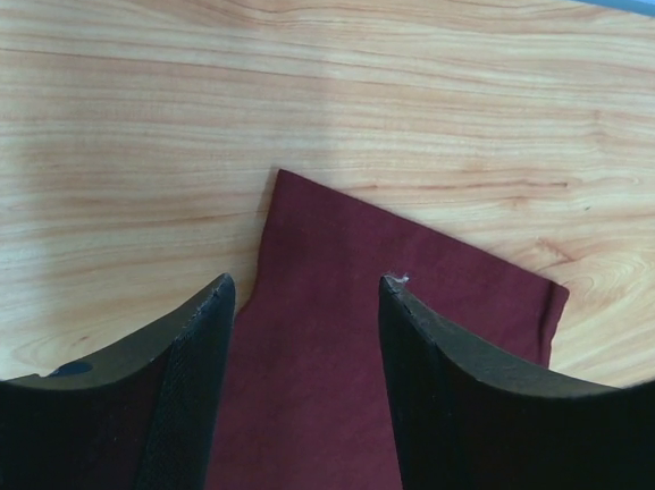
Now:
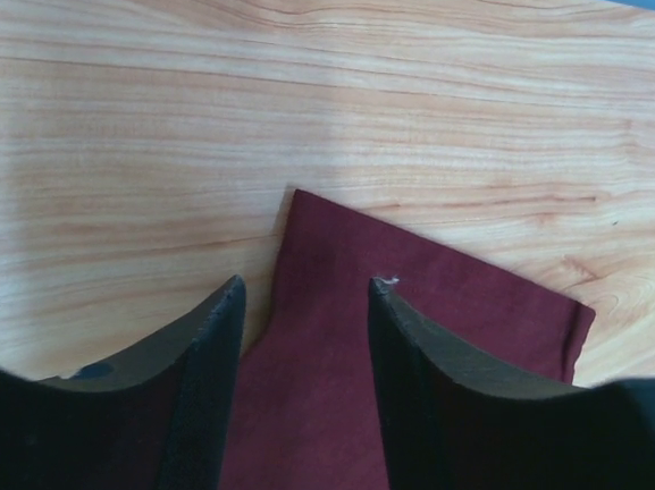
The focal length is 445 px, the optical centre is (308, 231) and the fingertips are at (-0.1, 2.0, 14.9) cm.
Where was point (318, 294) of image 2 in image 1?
[301, 267]
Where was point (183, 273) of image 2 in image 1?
[177, 244]
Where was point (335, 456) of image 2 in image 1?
[320, 420]
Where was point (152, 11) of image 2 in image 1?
[149, 11]
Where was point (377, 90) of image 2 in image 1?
[353, 81]
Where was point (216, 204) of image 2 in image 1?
[206, 182]
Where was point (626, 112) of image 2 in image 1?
[593, 104]
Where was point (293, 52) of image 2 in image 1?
[276, 47]
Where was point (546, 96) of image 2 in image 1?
[515, 88]
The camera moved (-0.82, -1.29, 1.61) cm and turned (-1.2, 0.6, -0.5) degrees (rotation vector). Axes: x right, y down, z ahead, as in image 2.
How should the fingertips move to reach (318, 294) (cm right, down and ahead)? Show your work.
Same point in image 1: (301, 267)
Lens distortion: small
Without the rotation = (301, 267) rotated by (1.2, -0.6, 0.5) degrees = (296, 258)
Parallax in y = 258 - 294 = -36 px
Pixels from centre = 258 - 231 = 27 px
Depth = (focal length * move down - pixels from centre * move ahead) / parallax = (445 * (-1.29) - 27 * 1.61) / (-36) = (-574.05 - 43.47) / (-36) = -617.52 / (-36) = 17.2 cm
Right of the camera = (x - centre x) * depth / focal length = (318 - 308) * 17.2 / 445 = 0.4 cm
Down from the camera = (y - centre y) * depth / focal length = (294 - 231) * 17.2 / 445 = 2.4 cm
Offset = (right, down, depth) - fingertips = (0.4, 2.4, 17.2) - (-0.1, 2.0, 14.9) = (0.5, 0.4, 2.3) cm
Would the fingertips close on that exact spot? no
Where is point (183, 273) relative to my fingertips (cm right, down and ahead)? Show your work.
Same point in image 1: (177, 244)
Lens distortion: small
Without the rotation = (177, 244) rotated by (1.2, -0.6, 0.5) degrees = (172, 234)
Parallax in y = 234 - 273 = -39 px
Pixels from centre = 234 - 231 = 3 px
Depth = (focal length * move down - pixels from centre * move ahead) / parallax = (445 * (-1.29) - 3 * 1.61) / (-39) = (-574.05 - 4.83) / (-39) = -578.88 / (-39) = 14.8 cm
Right of the camera = (x - centre x) * depth / focal length = (183 - 308) * 14.8 / 445 = -4.2 cm
Down from the camera = (y - centre y) * depth / focal length = (273 - 231) * 14.8 / 445 = 1.4 cm
Offset = (right, down, depth) - fingertips = (-4.2, 1.4, 14.8) - (-0.1, 2.0, 14.9) = (-4.1, -0.6, -0.1) cm
Would the fingertips close on that exact spot? maybe
